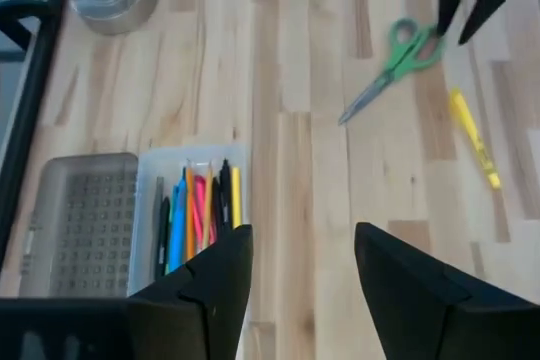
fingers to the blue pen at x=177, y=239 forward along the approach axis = 9.5 inches.
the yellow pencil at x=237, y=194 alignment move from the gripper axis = 2.3 inches to the left; 3.7 inches down.
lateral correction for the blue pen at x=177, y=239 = Left.
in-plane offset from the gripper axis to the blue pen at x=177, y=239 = 5.0 inches to the left; 5.4 inches down.
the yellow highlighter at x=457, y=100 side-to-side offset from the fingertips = 8.6 inches to the right.
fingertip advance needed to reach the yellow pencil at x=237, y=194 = 10.7 inches.
